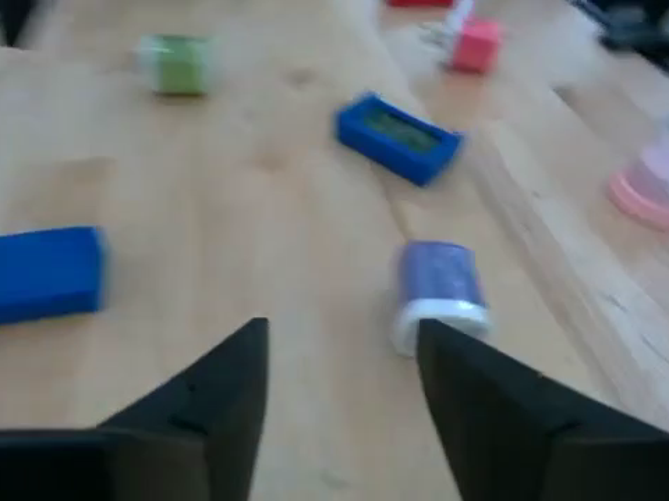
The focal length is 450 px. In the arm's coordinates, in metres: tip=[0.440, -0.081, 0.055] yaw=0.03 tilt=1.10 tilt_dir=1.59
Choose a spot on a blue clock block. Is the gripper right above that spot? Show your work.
Blue clock block: at (397, 139)
Spot straight below the gripper: (327, 432)
Offset right in the image ≈ 0.041 m
Offset up in the image ≈ 0.145 m
Image right, in the arm's axes = (cos(yaw), sin(yaw)) = (cos(0.03), sin(0.03)) = (1.000, 0.030)
Image up, in the arm's axes = (-sin(yaw), cos(yaw)) = (-0.030, 1.000)
Move = offset right * image right + offset up * image up = 0.041 * (1.000, 0.030) + 0.145 * (-0.030, 1.000) = (0.037, 0.146) m
Target = tip + move = (0.440, -0.081) + (0.037, 0.146) = (0.477, 0.065) m
Length of the move = sqrt(0.037^2 + 0.146^2) = 0.151 m
Lined up (within 0.02 m)? 0.151 >= 0.02, so no
